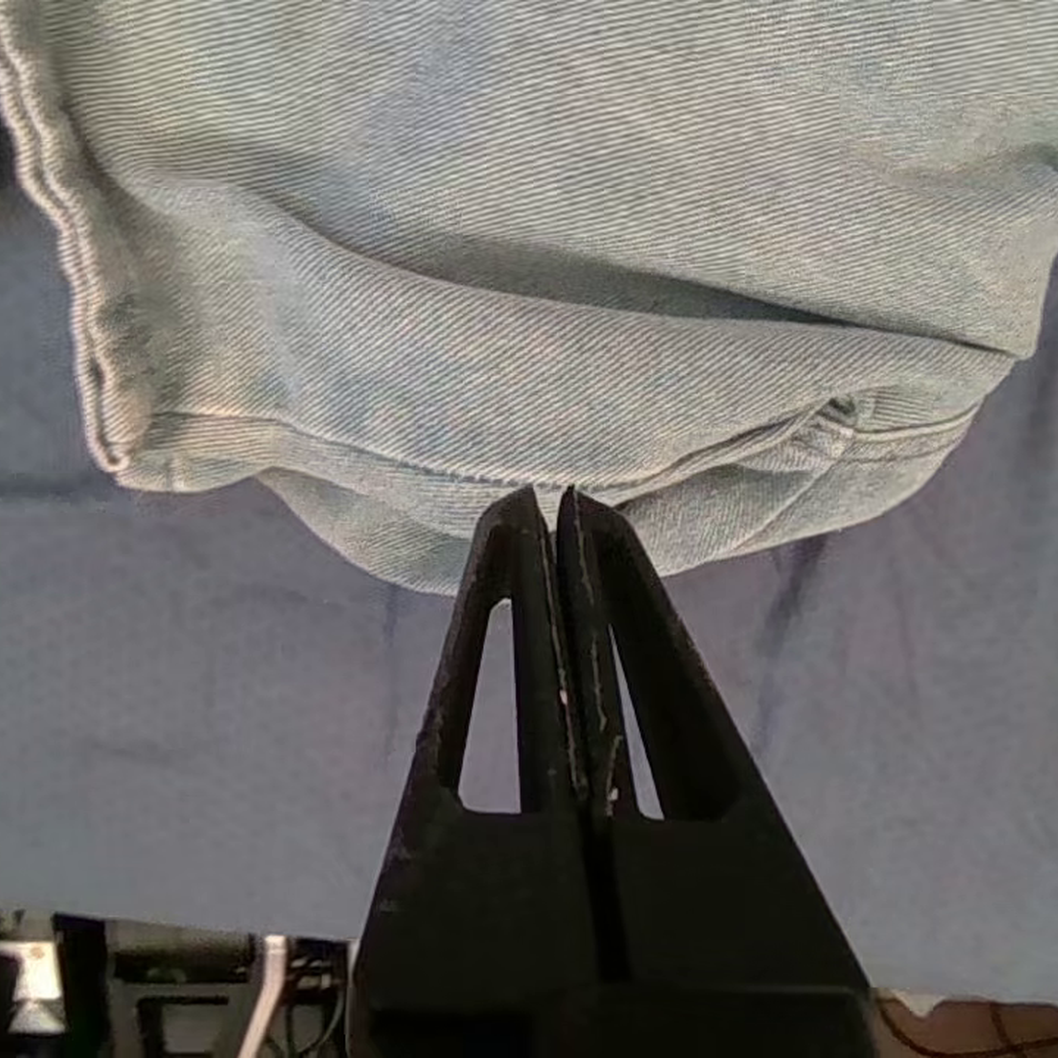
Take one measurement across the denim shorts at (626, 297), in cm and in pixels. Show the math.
Real size ~ 22.2 cm
Endpoints: (71, 297), (1044, 297)
Size in pixels = 1044 - 71 = 973 px
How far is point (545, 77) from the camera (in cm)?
18.3
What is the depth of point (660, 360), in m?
0.195
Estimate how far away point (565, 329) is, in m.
0.193
